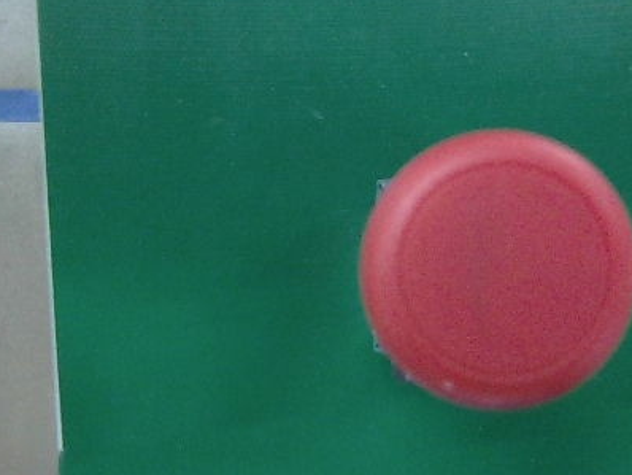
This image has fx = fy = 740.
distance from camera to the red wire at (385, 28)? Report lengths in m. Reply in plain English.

I can't spot any red wire.

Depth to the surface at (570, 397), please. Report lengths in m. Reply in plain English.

Its depth is about 0.164 metres.

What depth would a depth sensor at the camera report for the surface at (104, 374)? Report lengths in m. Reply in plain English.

Maybe 0.164 metres.

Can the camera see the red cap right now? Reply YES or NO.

YES

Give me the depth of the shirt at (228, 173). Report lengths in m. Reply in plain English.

No shirt in view, so I can't say.

